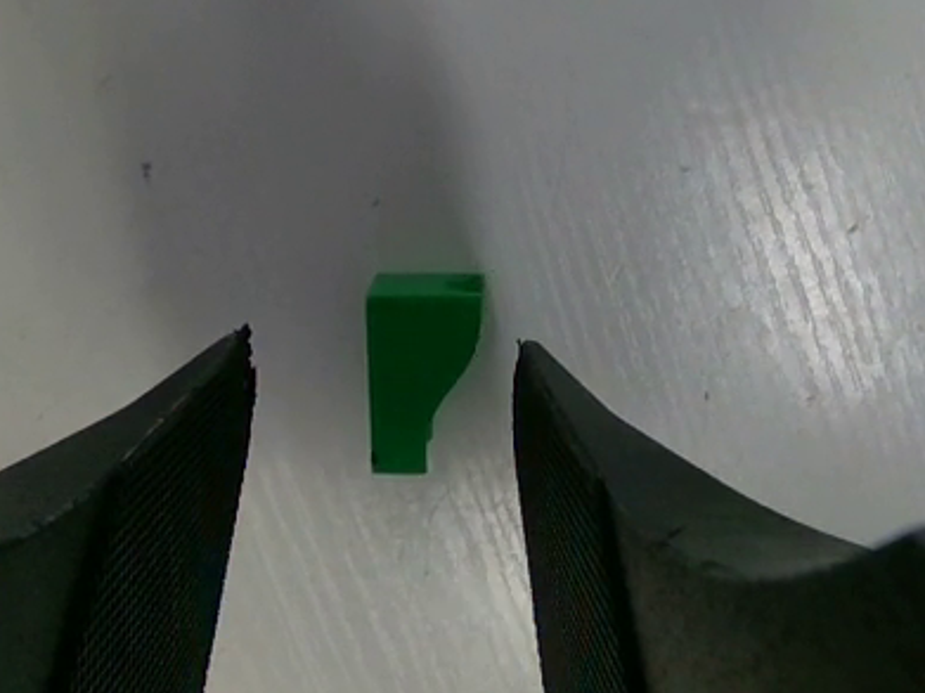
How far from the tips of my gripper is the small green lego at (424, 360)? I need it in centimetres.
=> about 0.9 centimetres
